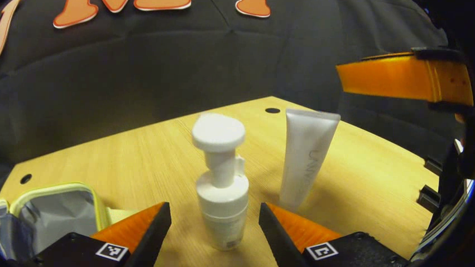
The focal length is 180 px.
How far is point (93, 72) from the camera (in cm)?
33.8
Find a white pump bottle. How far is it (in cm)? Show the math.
Position in the image: (225, 232)
Endpoints: (196, 182), (246, 179)
Span in pixels = sqrt((246 - 196)**2 + (182 - 179)**2) = 50 px
Real span ~ 3.9 cm
Distance from the camera = focal length * real span / span in pixels = 180 * 3.9 / 50 = 14.0 cm
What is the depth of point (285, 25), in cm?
57.0
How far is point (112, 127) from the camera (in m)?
0.448
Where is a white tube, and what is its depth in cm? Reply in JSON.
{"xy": [312, 125], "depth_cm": 15.6}
